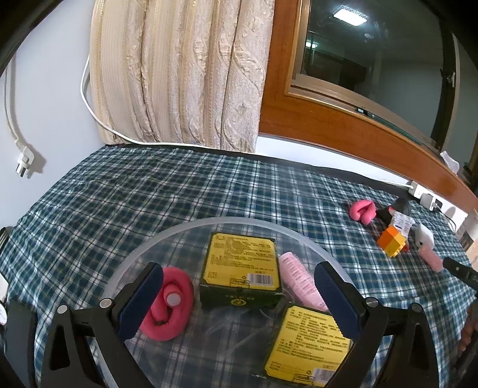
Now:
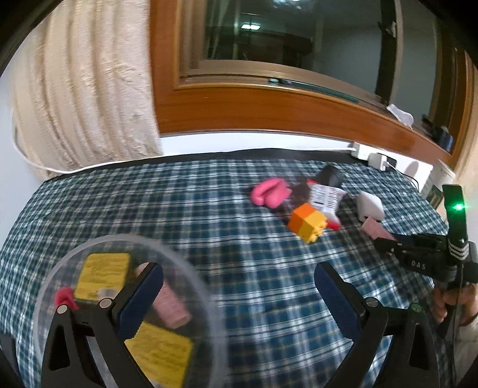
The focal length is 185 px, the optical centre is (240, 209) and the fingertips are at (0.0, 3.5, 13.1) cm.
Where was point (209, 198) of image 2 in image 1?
[316, 205]
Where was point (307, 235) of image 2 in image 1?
[393, 251]
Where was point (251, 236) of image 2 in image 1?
[355, 244]
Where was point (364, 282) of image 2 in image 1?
[423, 294]
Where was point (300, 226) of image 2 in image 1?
[388, 242]
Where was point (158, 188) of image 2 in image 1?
[262, 183]
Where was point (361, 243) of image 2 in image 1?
[420, 265]
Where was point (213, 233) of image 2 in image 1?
[327, 236]
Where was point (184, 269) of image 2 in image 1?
[338, 266]
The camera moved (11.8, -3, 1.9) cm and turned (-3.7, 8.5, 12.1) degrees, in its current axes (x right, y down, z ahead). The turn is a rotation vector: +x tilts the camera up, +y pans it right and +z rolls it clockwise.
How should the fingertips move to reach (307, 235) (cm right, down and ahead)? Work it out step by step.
Same point in image 1: (393, 251)
Lens distortion: too large to triangulate
Depth ≈ 21.3 cm
Right of the camera ≈ 8.3 cm
Down from the camera ≈ 3.2 cm
Offset = (right, down, depth) − fingertips = (8.3, 3.2, 21.3) − (0.0, 3.5, 13.1) = (8.3, -0.3, 8.2) cm
Is that point where the fingertips would close? no
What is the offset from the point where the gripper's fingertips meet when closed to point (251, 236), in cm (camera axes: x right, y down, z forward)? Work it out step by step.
Same point in image 1: (355, 244)
Lens distortion: too large to triangulate
Depth ≈ 22.4 cm
Right of the camera = (x − centre x) × depth / focal length = (251 − 240) × 22.4 / 185 = 1.3 cm
Down from the camera = (y − centre y) × depth / focal length = (236 − 209) × 22.4 / 185 = 3.3 cm
Offset = (right, down, depth) − fingertips = (1.3, 3.3, 22.4) − (0.0, 3.5, 13.1) = (1.3, -0.2, 9.3) cm
Is that point where the fingertips would close? no
